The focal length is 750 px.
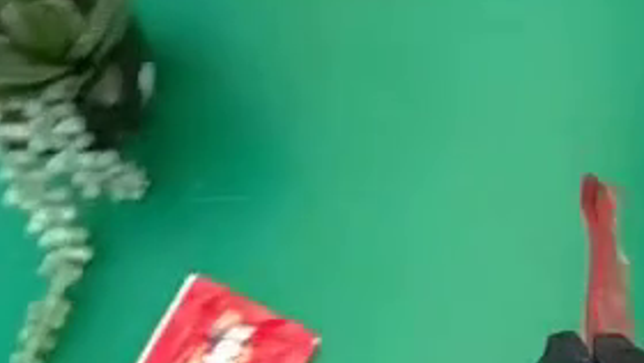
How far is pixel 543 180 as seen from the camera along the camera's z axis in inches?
13.54

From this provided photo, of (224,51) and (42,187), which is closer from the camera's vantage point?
(42,187)

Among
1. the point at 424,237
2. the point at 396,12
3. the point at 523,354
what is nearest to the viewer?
the point at 523,354

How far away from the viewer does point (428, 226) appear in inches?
13.95

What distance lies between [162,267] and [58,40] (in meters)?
0.114

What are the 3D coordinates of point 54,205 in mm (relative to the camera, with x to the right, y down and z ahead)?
(-122, 13, 389)

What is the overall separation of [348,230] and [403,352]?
0.216 feet

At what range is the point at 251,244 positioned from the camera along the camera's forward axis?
379 mm

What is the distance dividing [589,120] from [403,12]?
11.5cm

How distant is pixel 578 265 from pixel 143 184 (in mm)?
218

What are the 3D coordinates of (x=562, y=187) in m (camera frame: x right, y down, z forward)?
(0.114, 0.002, 0.340)

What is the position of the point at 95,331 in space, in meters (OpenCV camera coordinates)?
(-0.106, 0.074, 0.389)

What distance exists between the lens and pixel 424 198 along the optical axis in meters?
0.360

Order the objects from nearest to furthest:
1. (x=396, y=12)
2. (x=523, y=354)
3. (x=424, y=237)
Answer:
(x=523, y=354) → (x=424, y=237) → (x=396, y=12)

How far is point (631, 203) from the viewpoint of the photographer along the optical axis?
0.327 m

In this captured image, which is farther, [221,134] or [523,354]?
[221,134]

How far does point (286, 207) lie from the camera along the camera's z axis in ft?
1.248

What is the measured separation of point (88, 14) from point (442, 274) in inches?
7.39

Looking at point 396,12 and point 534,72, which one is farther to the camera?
point 396,12

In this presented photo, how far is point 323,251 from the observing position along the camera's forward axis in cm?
36.7

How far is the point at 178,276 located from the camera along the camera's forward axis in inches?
15.17

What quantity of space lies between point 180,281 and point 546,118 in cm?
19.5

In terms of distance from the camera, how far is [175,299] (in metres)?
0.380
